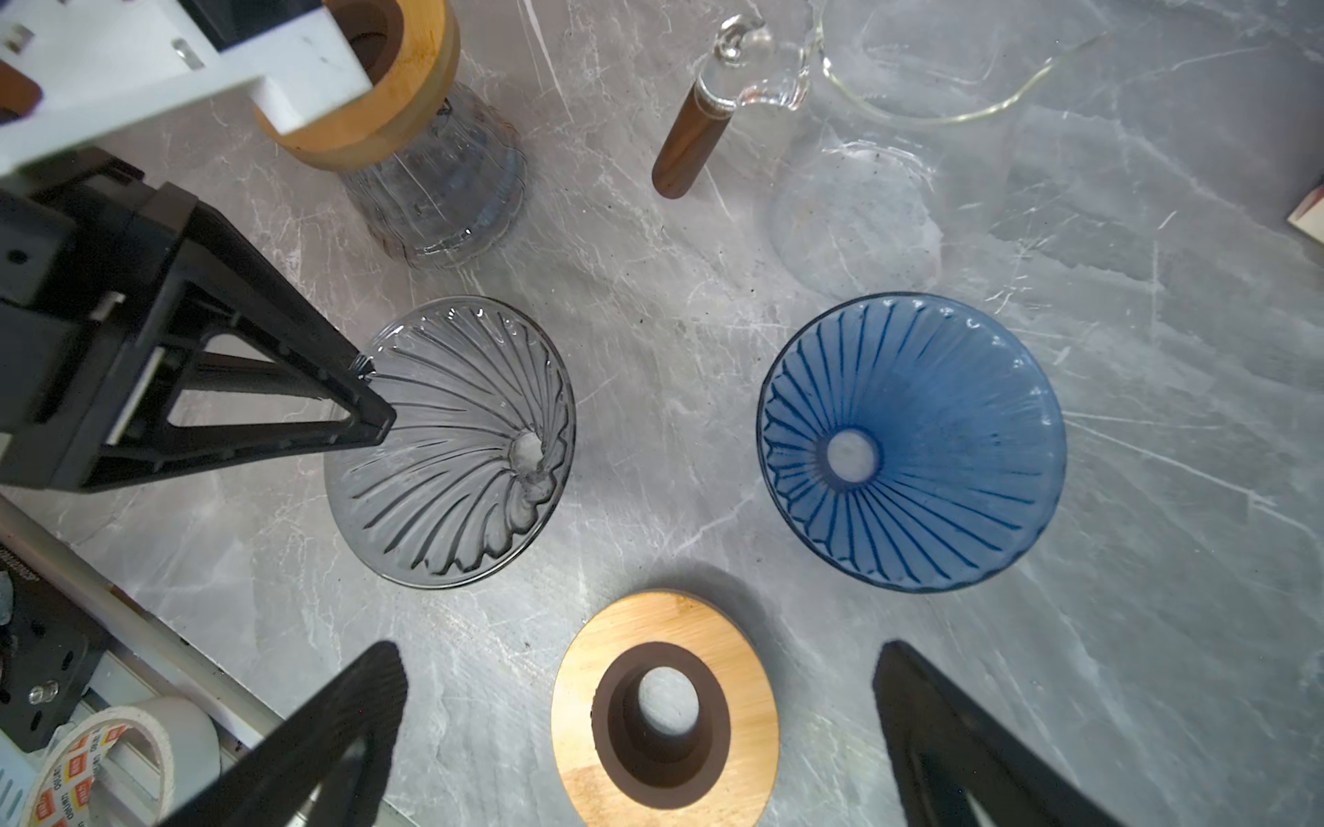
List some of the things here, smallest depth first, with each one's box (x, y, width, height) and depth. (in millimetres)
- tape roll: [254, 0, 206, 170]; 198 mm
- tape roll: [552, 591, 227, 236]; 199 mm
- glass pitcher: [653, 0, 452, 300]; 262 mm

